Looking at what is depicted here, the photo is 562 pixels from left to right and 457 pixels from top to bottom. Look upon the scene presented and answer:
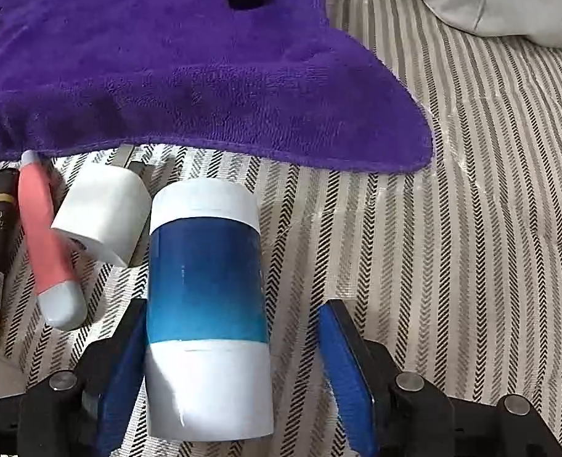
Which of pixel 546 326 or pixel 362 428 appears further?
pixel 546 326

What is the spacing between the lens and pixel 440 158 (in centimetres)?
15.7

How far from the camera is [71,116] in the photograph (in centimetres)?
13.5

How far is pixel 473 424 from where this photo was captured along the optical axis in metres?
0.070

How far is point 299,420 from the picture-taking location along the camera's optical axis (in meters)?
0.111

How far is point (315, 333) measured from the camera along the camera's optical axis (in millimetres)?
124

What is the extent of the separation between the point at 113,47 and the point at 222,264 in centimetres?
15.9

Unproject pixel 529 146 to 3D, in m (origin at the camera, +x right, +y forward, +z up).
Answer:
(0.129, 0.162, 0.040)

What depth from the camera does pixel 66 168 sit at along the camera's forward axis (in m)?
0.152

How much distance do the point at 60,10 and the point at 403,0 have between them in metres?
0.245

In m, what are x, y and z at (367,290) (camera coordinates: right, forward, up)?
(0.031, 0.131, -0.022)

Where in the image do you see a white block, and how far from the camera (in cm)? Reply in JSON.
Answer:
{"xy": [102, 220], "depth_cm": 11.4}

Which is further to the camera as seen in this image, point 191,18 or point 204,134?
point 191,18

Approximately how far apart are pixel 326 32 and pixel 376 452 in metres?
0.139

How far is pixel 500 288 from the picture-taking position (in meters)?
0.131

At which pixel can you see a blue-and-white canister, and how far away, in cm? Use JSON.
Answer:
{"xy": [210, 316], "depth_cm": 9.4}

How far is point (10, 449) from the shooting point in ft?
0.186

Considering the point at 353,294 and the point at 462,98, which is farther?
the point at 462,98

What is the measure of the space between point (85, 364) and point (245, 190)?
0.069 meters

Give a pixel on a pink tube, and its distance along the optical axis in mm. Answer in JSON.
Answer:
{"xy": [44, 235], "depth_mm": 126}
